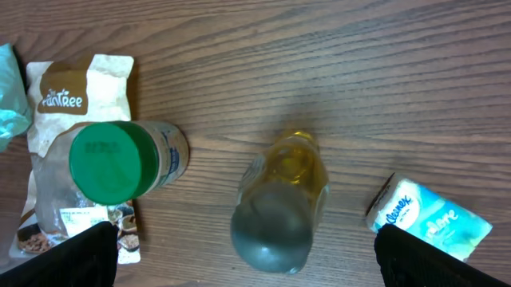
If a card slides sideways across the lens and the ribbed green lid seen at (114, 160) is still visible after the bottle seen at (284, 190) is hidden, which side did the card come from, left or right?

right

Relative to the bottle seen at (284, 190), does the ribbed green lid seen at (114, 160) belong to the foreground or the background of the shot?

the background

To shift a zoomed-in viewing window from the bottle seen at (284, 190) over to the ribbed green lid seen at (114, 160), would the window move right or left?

left

